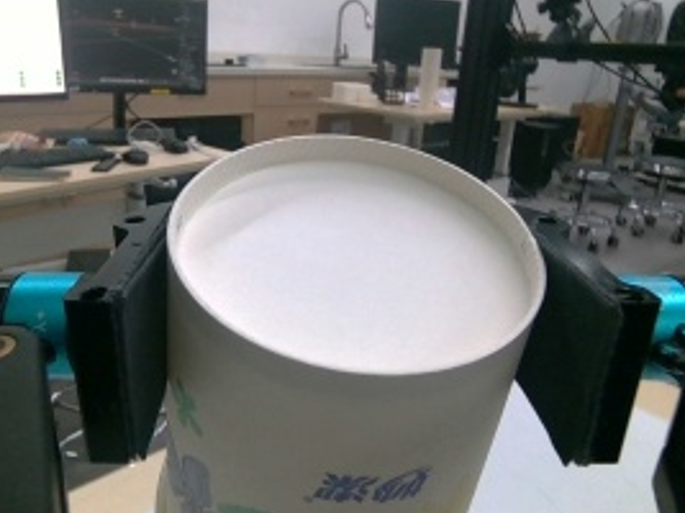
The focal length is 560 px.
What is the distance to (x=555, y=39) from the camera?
1.268 meters

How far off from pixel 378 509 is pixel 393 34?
2875mm

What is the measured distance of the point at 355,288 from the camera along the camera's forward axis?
75 mm

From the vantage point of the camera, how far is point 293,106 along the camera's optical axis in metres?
2.948

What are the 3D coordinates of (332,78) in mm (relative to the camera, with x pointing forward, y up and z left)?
(3060, 987, 62)

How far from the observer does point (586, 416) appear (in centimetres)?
8.0

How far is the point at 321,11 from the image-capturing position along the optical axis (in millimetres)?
3319

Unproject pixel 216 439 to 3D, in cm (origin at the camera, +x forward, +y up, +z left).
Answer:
(7.1, -2.3, 1.6)

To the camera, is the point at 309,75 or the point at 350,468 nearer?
the point at 350,468

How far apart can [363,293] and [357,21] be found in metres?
3.755

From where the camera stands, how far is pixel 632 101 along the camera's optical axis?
4.038 m

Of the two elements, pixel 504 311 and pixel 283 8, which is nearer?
pixel 504 311

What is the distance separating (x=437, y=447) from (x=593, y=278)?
3.3 cm

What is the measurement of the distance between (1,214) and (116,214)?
0.371m

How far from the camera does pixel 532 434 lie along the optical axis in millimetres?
547

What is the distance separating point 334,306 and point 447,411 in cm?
1.8

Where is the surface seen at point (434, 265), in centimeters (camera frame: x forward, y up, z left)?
(8.1, -0.1, -1.3)

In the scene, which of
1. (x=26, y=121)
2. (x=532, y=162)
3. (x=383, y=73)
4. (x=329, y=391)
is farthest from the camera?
(x=532, y=162)

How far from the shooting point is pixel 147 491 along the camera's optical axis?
0.431 metres

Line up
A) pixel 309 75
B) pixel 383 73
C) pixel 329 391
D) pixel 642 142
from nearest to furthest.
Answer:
pixel 329 391
pixel 383 73
pixel 309 75
pixel 642 142

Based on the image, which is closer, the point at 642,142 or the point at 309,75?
the point at 309,75

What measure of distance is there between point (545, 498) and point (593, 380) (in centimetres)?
45.1

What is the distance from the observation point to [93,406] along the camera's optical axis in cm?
7.3
